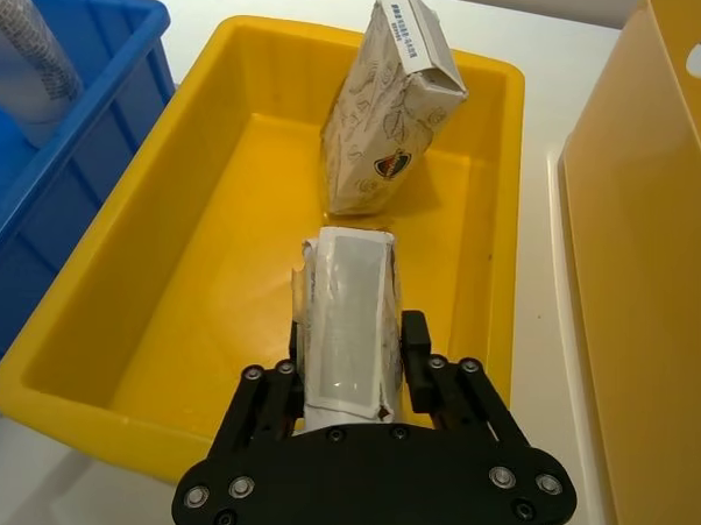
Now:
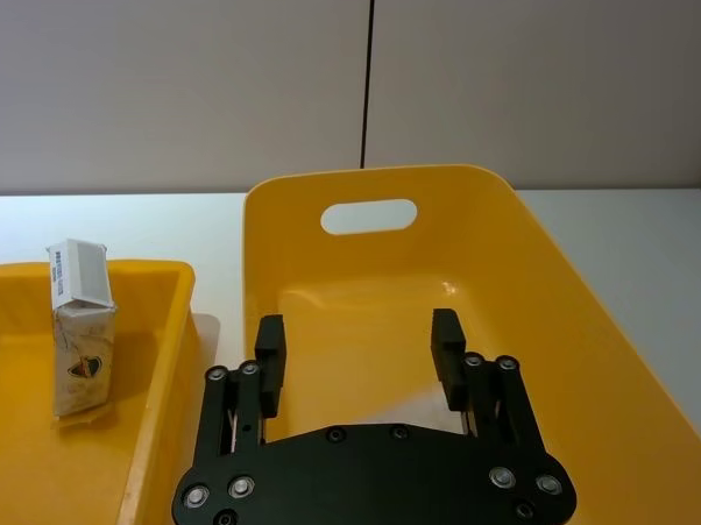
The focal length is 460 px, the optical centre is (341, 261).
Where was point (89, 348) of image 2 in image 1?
[412, 140]
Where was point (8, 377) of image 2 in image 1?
[266, 160]
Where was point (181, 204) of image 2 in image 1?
[438, 7]
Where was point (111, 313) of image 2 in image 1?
[460, 100]
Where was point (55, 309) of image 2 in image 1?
[410, 74]
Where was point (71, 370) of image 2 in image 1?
[378, 163]
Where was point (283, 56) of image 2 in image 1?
out of view
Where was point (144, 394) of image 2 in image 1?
[418, 216]
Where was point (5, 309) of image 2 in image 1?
[273, 79]
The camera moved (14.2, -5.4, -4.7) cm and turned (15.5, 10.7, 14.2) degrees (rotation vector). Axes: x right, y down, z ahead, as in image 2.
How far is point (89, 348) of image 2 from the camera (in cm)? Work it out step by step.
In image 1: (412, 140)
Lens distortion: small
Corrected for the turn = (412, 140) rotated by (-15.5, -10.7, -14.2) degrees = (310, 264)
Disparity in x = 310 - 89 = 221 px
Pixels from centre = 310 - 341 = -31 px
Depth = (focal length · move right - pixels from centre · move ahead) / disparity = (460 · 14.2 - (-31) · (-4.7)) / 221 = (6532 - 145.7) / 221 = 6386.3 / 221 = 28.9 cm
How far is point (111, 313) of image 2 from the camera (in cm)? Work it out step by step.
In image 1: (460, 100)
Lens distortion: small
Corrected for the turn = (460, 100) rotated by (-15.5, -10.7, -14.2) degrees = (343, 220)
Disparity in x = 343 - 111 = 232 px
Pixels from centre = 343 - 341 = 2 px
Depth = (focal length · move right - pixels from centre · move ahead) / disparity = (460 · 14.2 - 2 · (-4.7)) / 232 = (6532 - (-9.4)) / 232 = 6541.4 / 232 = 28.2 cm
